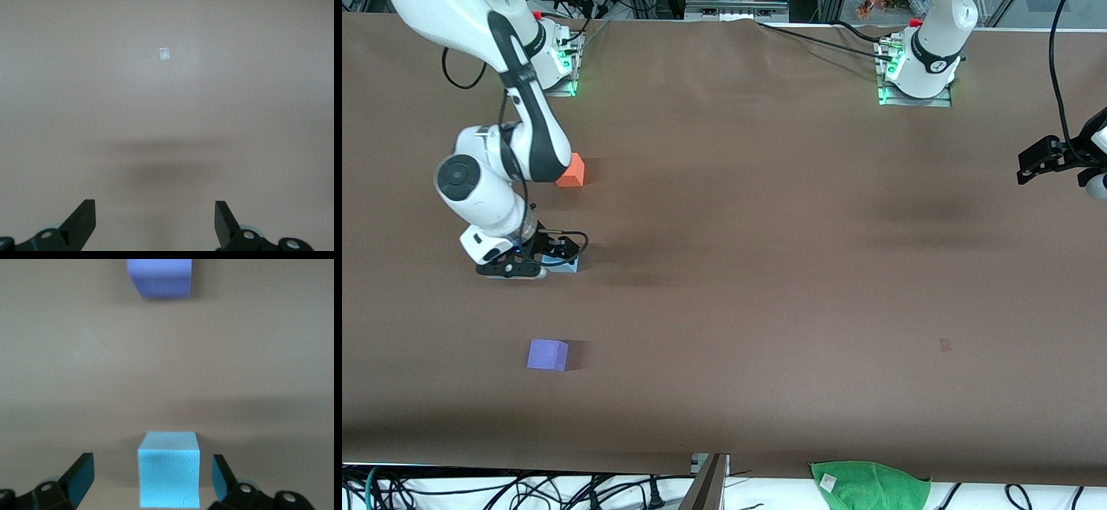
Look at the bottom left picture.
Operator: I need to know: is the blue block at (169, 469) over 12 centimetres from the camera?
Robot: Yes.
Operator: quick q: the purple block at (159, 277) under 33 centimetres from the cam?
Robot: Yes.
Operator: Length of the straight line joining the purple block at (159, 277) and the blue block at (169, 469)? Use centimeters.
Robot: They're about 18.4 centimetres apart.
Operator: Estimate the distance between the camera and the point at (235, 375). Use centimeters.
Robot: Depth: 24.6 centimetres.
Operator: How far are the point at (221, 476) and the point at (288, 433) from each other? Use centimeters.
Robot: It comes to 17.1 centimetres.
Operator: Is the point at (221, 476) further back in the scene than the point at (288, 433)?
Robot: No.
